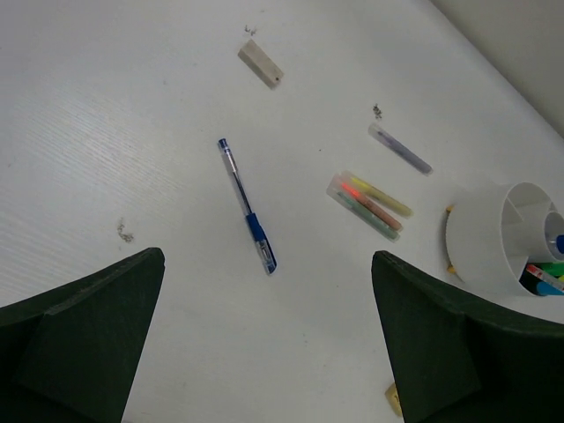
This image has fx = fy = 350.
The spot at column 290, row 157 sits 0.399 metres from the camera.
Of the spot at column 390, row 211 and the spot at column 103, row 112, the camera is closer to the spot at column 103, row 112.
The scene depth at the spot at column 513, row 68 is 0.614 metres.
The range from the camera to the spot at column 204, row 246 is 0.340 metres.
